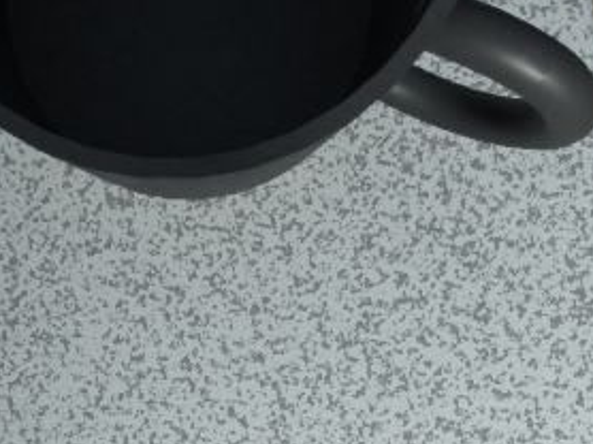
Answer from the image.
- Camera distance of point [438, 334]? Round it.
- 23 cm from the camera.
- From point [438, 334], how far is point [470, 312]? Round it.
- I get 1 cm.
- Estimate depth: point [382, 235]. Round it.
- Roughly 23 cm.
- Give me the depth of point [470, 312]. Round it.
- Somewhere near 23 cm.
- depth of point [109, 393]
Round it.
- Depth: 23 cm.
